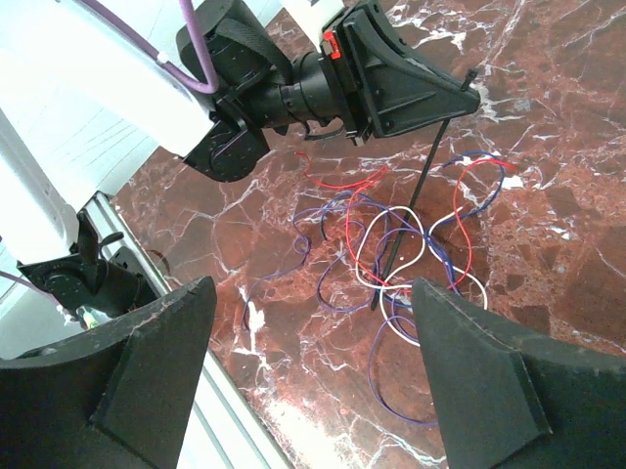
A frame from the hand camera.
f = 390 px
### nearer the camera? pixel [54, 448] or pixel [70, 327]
pixel [54, 448]

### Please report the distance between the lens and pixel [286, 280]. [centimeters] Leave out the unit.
42.3

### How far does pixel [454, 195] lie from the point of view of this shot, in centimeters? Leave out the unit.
37.4

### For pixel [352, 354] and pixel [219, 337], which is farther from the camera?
pixel [219, 337]

